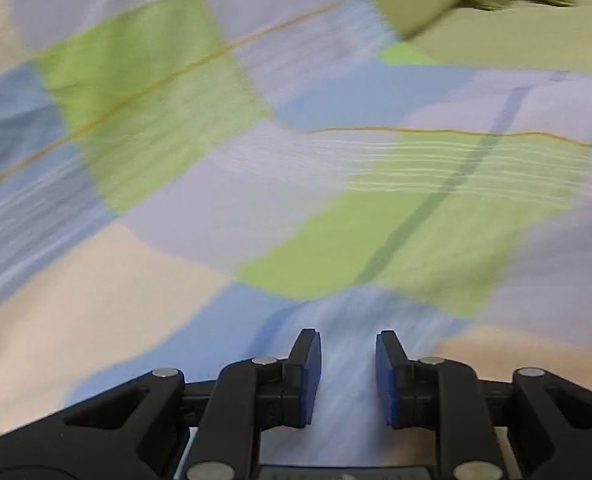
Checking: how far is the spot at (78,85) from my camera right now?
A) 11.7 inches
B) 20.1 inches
A) 11.7 inches
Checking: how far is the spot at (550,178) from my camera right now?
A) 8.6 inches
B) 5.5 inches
A) 8.6 inches
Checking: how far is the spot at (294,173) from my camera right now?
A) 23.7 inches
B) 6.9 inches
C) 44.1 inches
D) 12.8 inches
D) 12.8 inches
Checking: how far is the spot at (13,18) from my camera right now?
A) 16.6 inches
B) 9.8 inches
B) 9.8 inches
